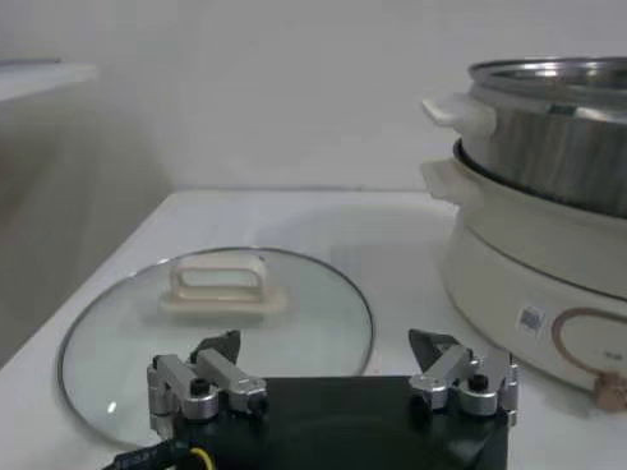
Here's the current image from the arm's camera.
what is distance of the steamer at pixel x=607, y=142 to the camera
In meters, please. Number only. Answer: 0.248
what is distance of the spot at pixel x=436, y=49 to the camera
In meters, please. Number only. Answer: 0.615
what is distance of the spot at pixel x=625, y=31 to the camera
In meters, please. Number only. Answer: 0.594
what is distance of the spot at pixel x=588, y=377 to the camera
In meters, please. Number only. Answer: 0.305
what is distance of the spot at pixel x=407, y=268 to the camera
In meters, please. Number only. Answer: 0.493
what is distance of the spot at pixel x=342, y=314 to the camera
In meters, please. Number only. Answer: 0.413
